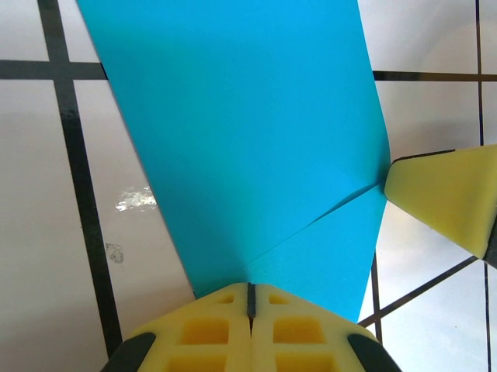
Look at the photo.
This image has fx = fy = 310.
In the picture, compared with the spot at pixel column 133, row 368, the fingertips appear higher.
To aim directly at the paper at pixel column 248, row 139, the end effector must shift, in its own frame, up.
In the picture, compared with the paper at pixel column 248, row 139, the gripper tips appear lower.
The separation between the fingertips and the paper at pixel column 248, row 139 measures 5 centimeters.
